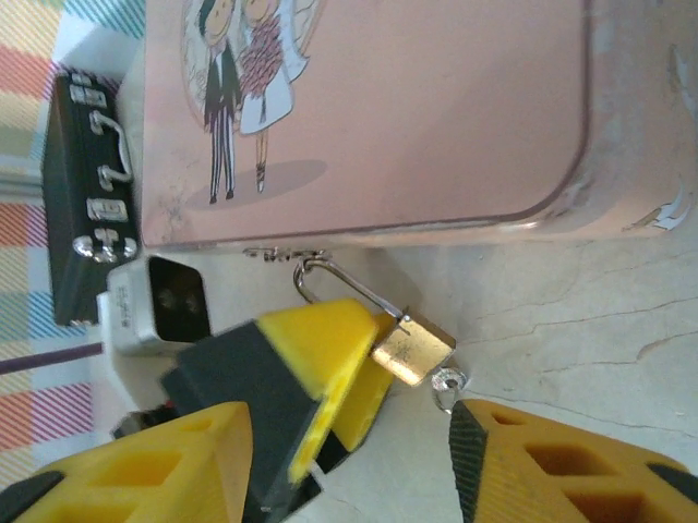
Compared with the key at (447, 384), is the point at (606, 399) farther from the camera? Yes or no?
No
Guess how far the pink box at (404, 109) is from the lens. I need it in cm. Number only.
10.0
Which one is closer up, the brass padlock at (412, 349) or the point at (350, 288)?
brass padlock at (412, 349)
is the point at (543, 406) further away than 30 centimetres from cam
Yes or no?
No
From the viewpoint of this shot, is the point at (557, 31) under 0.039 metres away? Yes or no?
No
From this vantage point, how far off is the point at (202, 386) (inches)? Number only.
5.5
